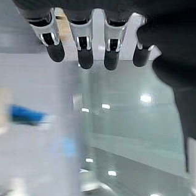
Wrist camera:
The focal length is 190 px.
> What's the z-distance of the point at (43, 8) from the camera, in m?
0.094 m.
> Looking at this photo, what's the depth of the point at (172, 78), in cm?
7.9 cm.
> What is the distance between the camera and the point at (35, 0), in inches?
3.3 in.
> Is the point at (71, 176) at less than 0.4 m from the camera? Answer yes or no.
No.
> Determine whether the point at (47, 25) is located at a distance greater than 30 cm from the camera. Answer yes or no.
No.
